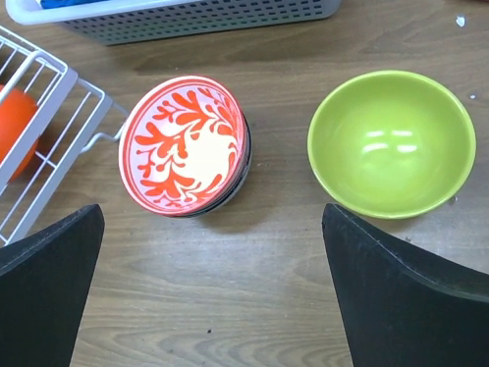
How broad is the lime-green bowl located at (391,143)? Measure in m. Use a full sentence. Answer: The breadth of the lime-green bowl located at (391,143) is about 0.111 meters.
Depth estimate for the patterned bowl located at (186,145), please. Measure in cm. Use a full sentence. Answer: The depth of the patterned bowl located at (186,145) is 35.2 centimeters.
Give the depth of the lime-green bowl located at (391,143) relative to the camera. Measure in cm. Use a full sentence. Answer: In this image, the depth of the lime-green bowl located at (391,143) is roughly 30.4 centimeters.
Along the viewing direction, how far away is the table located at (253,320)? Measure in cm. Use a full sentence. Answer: In camera coordinates, the table located at (253,320) has a depth of 32.0 centimeters.
